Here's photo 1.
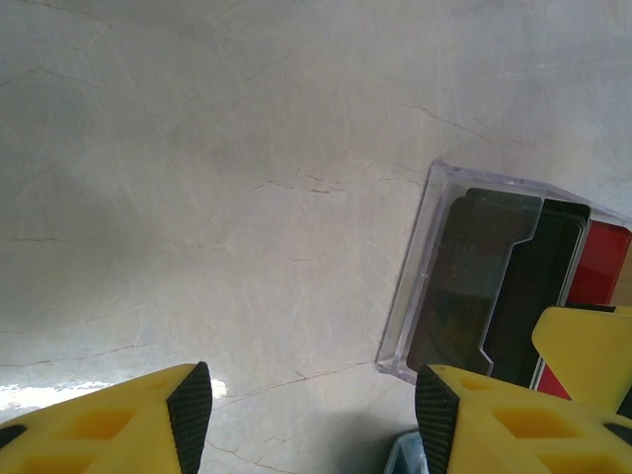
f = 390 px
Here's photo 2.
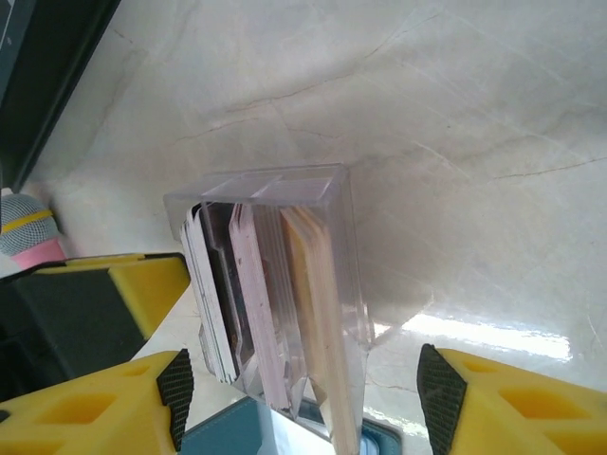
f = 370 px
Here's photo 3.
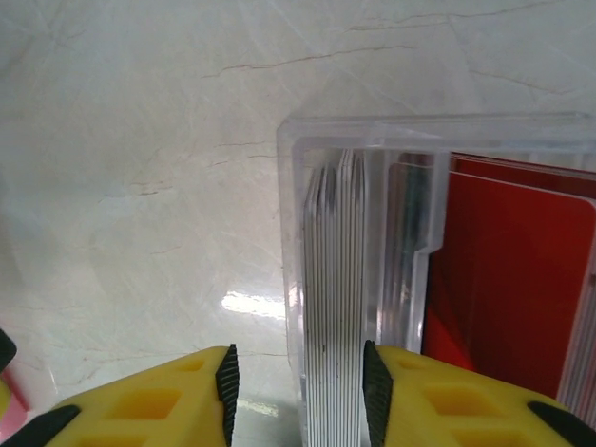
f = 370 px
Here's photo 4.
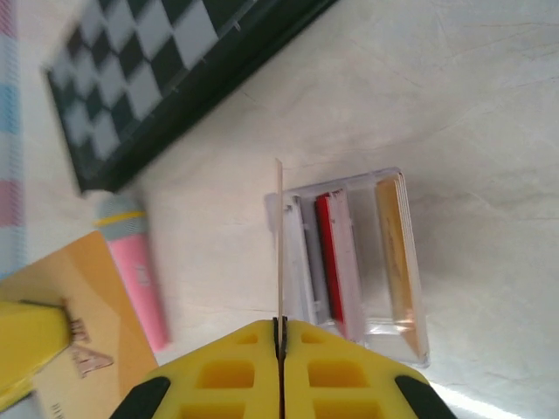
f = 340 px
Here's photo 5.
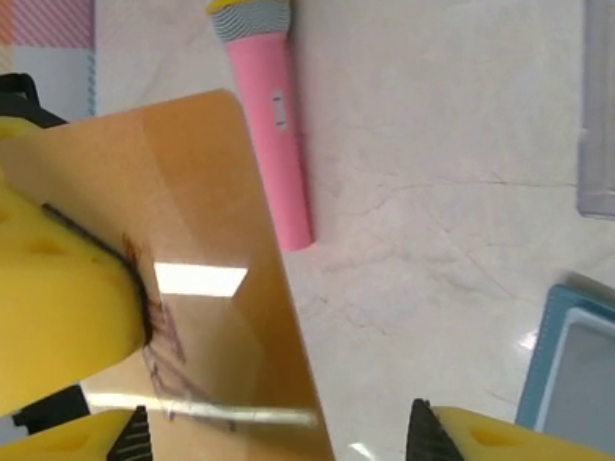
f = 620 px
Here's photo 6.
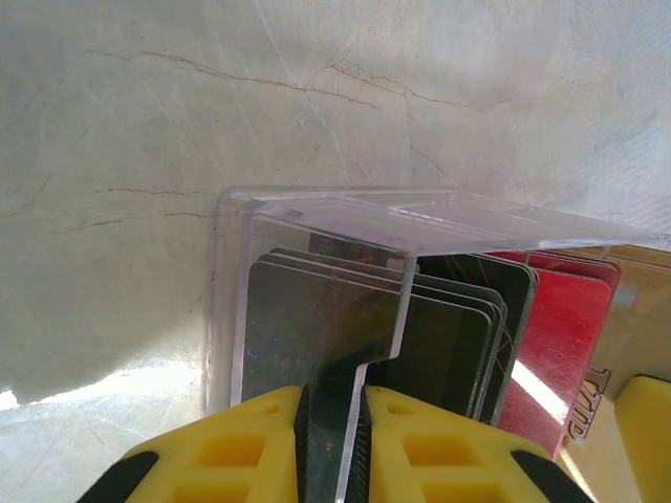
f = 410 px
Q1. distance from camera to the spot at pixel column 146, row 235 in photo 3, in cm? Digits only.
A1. 16.5

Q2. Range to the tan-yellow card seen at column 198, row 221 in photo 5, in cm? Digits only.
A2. 8.3

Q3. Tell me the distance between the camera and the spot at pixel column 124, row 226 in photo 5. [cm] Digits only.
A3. 9.1

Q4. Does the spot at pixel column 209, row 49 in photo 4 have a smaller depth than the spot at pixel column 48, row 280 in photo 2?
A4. nope

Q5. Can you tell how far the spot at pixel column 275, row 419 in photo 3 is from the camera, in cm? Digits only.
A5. 18.0

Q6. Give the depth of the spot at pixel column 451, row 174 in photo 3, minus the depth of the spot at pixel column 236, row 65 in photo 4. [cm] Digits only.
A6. -19.5

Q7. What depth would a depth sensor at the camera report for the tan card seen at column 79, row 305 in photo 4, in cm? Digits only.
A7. 13.6

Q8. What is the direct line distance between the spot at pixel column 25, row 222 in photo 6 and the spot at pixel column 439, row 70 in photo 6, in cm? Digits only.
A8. 11.9

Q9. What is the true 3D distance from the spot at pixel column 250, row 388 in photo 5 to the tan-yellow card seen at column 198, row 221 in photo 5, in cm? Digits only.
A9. 2.5

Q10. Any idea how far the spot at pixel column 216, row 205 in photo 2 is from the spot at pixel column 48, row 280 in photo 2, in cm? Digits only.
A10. 7.3

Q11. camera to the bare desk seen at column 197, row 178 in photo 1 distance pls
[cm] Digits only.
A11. 12.0

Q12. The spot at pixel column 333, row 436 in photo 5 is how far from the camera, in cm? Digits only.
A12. 39.8

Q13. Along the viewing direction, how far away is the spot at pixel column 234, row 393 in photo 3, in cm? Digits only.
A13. 9.0

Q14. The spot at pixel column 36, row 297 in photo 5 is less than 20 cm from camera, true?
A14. yep

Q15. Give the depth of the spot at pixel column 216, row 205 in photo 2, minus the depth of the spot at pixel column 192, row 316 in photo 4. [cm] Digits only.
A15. -21.3

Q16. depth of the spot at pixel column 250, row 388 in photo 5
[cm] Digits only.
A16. 8.9

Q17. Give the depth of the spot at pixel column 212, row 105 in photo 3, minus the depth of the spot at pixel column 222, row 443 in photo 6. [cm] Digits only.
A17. 6.9

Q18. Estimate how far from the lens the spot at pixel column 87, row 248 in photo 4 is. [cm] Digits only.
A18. 13.8

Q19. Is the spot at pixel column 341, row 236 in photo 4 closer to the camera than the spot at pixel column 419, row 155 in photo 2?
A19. nope

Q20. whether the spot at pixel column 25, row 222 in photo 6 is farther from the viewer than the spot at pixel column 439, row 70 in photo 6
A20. nope

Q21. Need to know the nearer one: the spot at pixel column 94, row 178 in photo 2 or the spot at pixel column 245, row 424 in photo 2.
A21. spot at pixel column 245, row 424 in photo 2

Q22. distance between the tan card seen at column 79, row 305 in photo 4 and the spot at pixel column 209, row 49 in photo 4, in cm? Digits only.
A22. 21.6

